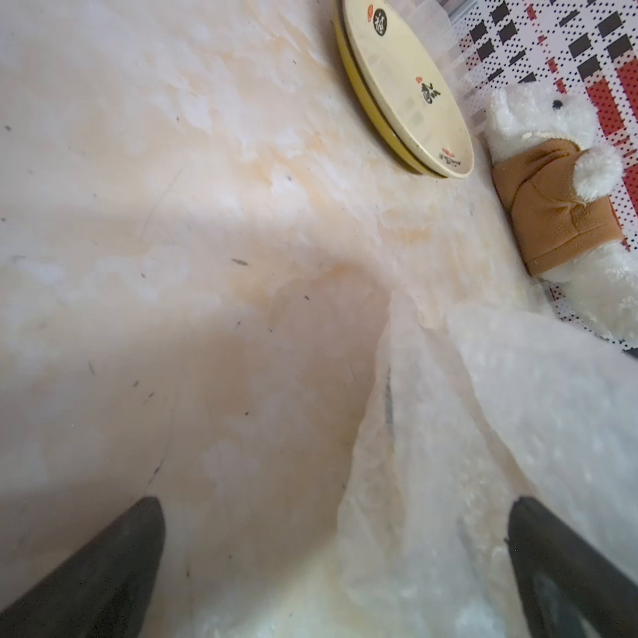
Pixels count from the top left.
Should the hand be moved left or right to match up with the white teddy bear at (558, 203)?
Right
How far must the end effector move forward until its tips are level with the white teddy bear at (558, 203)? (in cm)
About 32.1 centimetres
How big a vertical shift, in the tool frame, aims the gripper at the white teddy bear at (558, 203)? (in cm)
Up: 1.6 centimetres
